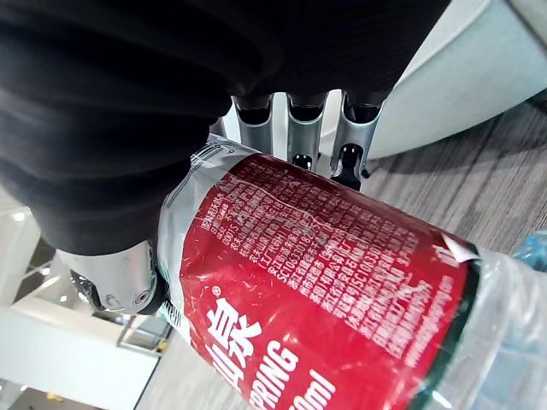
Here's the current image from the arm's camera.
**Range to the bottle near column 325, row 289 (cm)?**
6.8cm from the camera.

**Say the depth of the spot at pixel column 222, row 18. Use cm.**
Roughly 4.7cm.

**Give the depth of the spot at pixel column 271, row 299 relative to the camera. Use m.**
About 0.071m from the camera.

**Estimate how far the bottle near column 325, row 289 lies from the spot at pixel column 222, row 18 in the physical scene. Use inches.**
About 2.5in, straight-line.

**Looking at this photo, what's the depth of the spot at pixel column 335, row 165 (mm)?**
The spot at pixel column 335, row 165 sits about 145mm away.

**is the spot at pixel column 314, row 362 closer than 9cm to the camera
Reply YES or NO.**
YES

